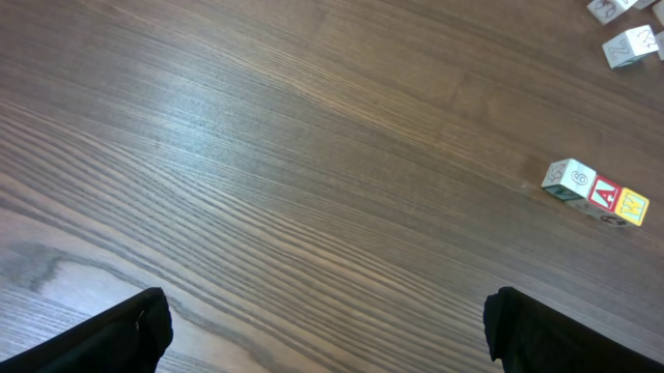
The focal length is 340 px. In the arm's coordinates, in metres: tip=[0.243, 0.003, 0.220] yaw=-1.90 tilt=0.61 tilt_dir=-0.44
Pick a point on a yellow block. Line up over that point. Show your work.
Yellow block: at (633, 202)
Where the gripper would land: (311, 258)
Error right in the picture ≈ 0.315 m
Error up in the picture ≈ 0.057 m
Picture right, in the arm's axes = (cos(yaw), sin(yaw)) = (cos(-1.90), sin(-1.90)) = (-0.323, -0.946)
Picture up, in the arm's axes = (-sin(yaw), cos(yaw)) = (0.946, -0.323)
Move = error right × picture right + error up × picture up = 0.315 × (-0.323, -0.946) + 0.057 × (0.946, -0.323) = (-0.048, -0.316) m
Target = tip + move = (0.243, 0.003) + (-0.048, -0.316) = (0.195, -0.313) m
Distance to move = √((-0.048)² + (-0.316)²) = 0.320 m
Lined up to begin with (within 0.02 m)? 0.320 ≥ 0.02, so no
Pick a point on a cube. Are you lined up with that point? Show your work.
Cube: at (571, 175)
Where the gripper would land: (311, 258)
Error right in the picture ≈ 0.252 m
Error up in the picture ≈ 0.083 m
Picture right, in the arm's axes = (cos(yaw), sin(yaw)) = (cos(-1.90), sin(-1.90)) = (-0.323, -0.946)
Picture up, in the arm's axes = (-sin(yaw), cos(yaw)) = (0.946, -0.323)
Move = error right × picture right + error up × picture up = 0.252 × (-0.323, -0.946) + 0.083 × (0.946, -0.323) = (-0.003, -0.265) m
Target = tip + move = (0.243, 0.003) + (-0.003, -0.265) = (0.240, -0.262) m
Distance to move = √((-0.003)² + (-0.265)²) = 0.265 m
Lined up (within 0.02 m)? 0.265 ≥ 0.02, so no
